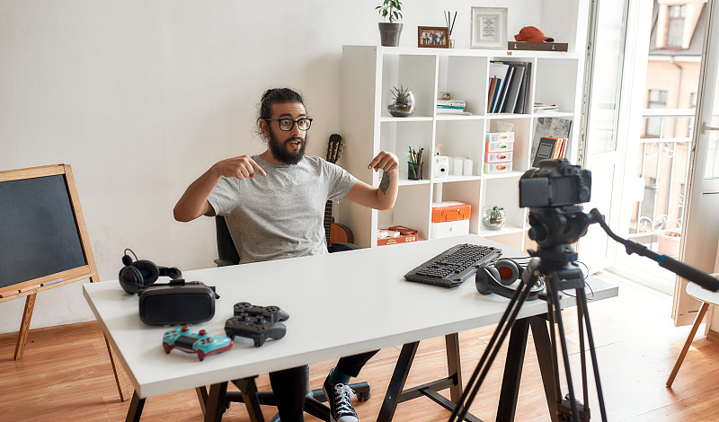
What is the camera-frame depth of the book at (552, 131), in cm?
415.6
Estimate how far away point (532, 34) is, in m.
3.883
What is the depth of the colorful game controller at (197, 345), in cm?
137.5
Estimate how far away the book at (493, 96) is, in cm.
385.2
